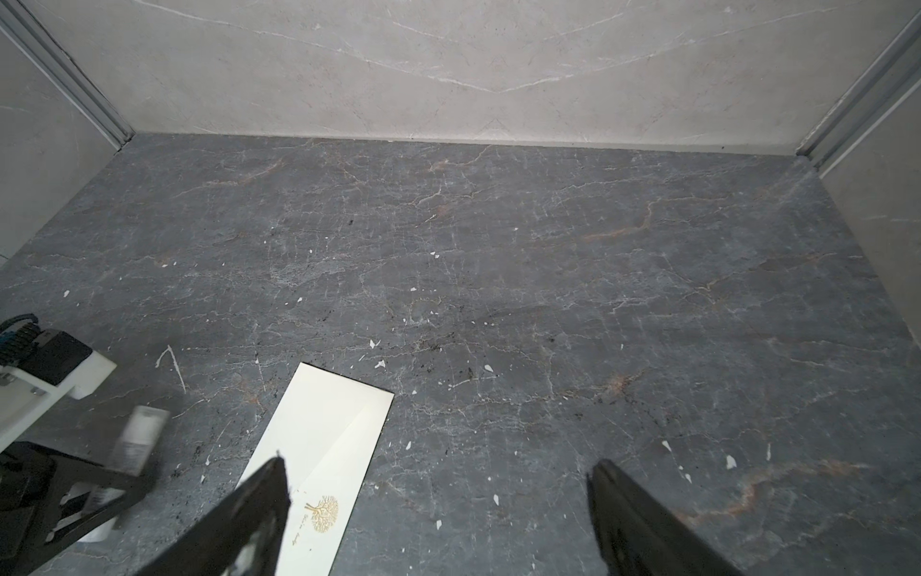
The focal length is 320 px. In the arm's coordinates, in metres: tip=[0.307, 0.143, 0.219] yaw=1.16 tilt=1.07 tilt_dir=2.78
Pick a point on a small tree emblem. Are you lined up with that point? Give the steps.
Small tree emblem: pixel (322, 514)
Where the gripper would land if lowered straight down: (459, 505)
Gap right in the image ≈ -0.115 m
Gap up in the image ≈ -0.006 m
Image right, in the arm's axes = (cos(yaw), sin(yaw)) = (cos(1.16), sin(1.16)) = (0.399, 0.917)
Image up, in the arm's axes = (-sin(yaw), cos(yaw)) = (-0.917, 0.399)
Move = gap right × image right + gap up × image up = -0.115 × (0.399, 0.917) + (-0.006) × (-0.917, 0.399) = (-0.040, -0.108) m
Goal = tip + move = (0.307, 0.143) + (-0.040, -0.108) = (0.267, 0.035) m
Length of the move = √((-0.040)² + (-0.108)²) = 0.115 m
Lined up (within 0.02 m)? 0.115 ≥ 0.02, so no
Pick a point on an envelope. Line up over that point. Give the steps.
Envelope: pixel (320, 438)
Where the gripper would land if lowered straight down: (459, 505)
Gap right in the image ≈ -0.129 m
Gap up in the image ≈ 0.051 m
Image right, in the arm's axes = (cos(yaw), sin(yaw)) = (cos(1.16), sin(1.16)) = (0.399, 0.917)
Image up, in the arm's axes = (-sin(yaw), cos(yaw)) = (-0.917, 0.399)
Move = gap right × image right + gap up × image up = -0.129 × (0.399, 0.917) + 0.051 × (-0.917, 0.399) = (-0.098, -0.098) m
Goal = tip + move = (0.307, 0.143) + (-0.098, -0.098) = (0.209, 0.045) m
Length of the move = √((-0.098)² + (-0.098)²) = 0.139 m
Already lined up (within 0.02 m)? 0.139 ≥ 0.02, so no
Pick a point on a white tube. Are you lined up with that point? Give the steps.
White tube: pixel (142, 433)
Where the gripper would land if lowered straight down: (459, 505)
Gap right in the image ≈ -0.311 m
Gap up in the image ≈ 0.059 m
Image right, in the arm's axes = (cos(yaw), sin(yaw)) = (cos(1.16), sin(1.16)) = (0.399, 0.917)
Image up, in the arm's axes = (-sin(yaw), cos(yaw)) = (-0.917, 0.399)
Move = gap right × image right + gap up × image up = -0.311 × (0.399, 0.917) + 0.059 × (-0.917, 0.399) = (-0.178, -0.262) m
Goal = tip + move = (0.307, 0.143) + (-0.178, -0.262) = (0.129, -0.119) m
Length of the move = √((-0.178)² + (-0.262)²) = 0.317 m
Lined up (within 0.02 m)? 0.317 ≥ 0.02, so no
